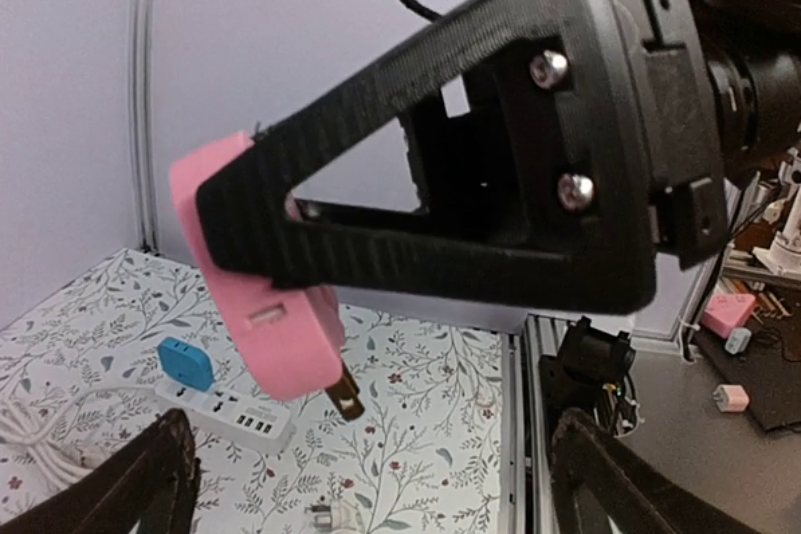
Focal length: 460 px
Which way should the end effector shift to line up with the white power strip, left or right?
a: right
b: left
=> b
